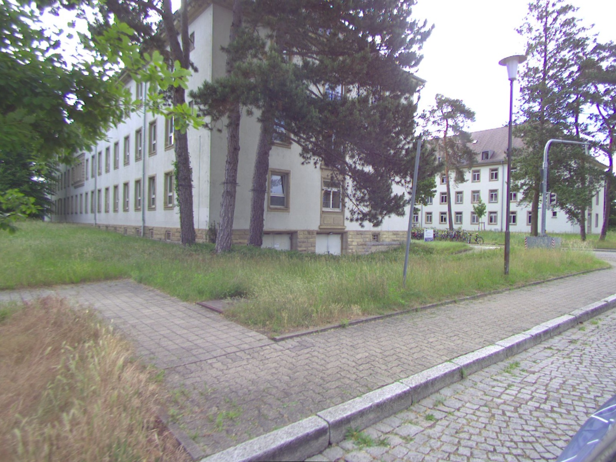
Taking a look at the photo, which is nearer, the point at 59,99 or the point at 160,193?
the point at 59,99

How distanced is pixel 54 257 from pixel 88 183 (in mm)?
31114

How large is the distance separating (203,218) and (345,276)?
13.3 metres

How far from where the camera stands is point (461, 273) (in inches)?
339

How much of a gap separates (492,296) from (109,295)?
748 centimetres

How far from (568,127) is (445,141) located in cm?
2449

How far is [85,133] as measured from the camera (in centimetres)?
387

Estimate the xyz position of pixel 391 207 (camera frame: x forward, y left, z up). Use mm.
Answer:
(15153, -3266, 900)

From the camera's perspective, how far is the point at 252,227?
614 inches

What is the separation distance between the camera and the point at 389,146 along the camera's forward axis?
44.5 feet

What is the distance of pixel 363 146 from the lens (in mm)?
13658

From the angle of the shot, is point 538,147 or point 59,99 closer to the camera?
point 59,99

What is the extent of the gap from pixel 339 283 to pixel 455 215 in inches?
2662

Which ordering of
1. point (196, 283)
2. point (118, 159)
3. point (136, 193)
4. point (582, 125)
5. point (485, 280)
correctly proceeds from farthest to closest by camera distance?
point (582, 125) > point (118, 159) > point (136, 193) > point (485, 280) > point (196, 283)

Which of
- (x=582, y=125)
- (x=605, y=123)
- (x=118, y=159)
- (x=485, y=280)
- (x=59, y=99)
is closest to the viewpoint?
(x=59, y=99)

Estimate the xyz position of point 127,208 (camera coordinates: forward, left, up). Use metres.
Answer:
(28.24, 13.55, 1.62)

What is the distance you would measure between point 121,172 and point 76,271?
23.7 meters

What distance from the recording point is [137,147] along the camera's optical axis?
2701 cm

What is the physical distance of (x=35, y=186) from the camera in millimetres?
39925

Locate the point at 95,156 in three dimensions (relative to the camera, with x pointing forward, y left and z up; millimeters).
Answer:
(36448, 20645, 6957)

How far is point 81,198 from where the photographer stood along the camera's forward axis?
41498mm

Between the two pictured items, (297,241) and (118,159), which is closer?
(297,241)

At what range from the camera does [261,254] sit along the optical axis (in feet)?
38.4
